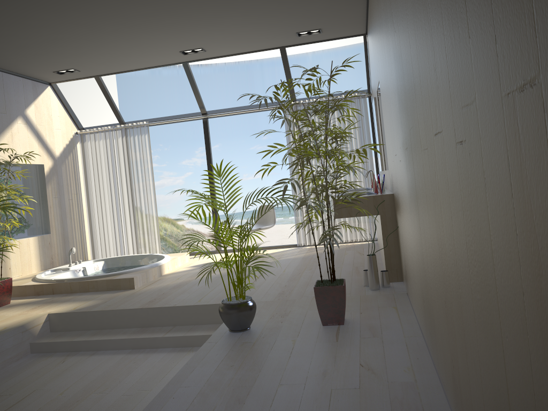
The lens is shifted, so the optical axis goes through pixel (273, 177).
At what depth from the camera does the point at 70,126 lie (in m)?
7.29

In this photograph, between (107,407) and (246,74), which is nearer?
(107,407)

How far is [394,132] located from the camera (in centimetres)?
336

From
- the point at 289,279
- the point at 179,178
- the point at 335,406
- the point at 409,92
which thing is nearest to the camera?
the point at 335,406

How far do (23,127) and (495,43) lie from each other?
259 inches

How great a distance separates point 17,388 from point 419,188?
305cm

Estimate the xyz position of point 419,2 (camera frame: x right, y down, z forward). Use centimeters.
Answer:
(50, -60, 163)

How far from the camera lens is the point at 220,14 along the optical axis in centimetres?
488

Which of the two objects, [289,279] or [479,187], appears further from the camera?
[289,279]

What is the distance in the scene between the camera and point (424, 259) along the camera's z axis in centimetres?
233

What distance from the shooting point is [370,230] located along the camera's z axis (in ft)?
21.7

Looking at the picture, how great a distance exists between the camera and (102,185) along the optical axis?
7392 mm

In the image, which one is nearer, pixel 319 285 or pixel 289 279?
pixel 319 285

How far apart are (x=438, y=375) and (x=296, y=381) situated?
67 cm

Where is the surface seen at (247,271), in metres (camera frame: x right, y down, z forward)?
(-0.30, 1.08, 5.40)

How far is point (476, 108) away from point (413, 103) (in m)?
1.10

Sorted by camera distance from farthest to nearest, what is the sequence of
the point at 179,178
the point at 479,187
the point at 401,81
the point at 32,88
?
the point at 179,178, the point at 32,88, the point at 401,81, the point at 479,187

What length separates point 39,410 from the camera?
2914 mm

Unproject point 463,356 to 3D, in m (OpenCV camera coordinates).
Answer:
(0.60, 0.57, 1.51)

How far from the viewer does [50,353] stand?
13.2ft

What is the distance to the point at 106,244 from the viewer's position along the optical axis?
24.1 feet

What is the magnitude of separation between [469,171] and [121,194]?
22.3 ft

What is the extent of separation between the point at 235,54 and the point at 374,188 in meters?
3.03
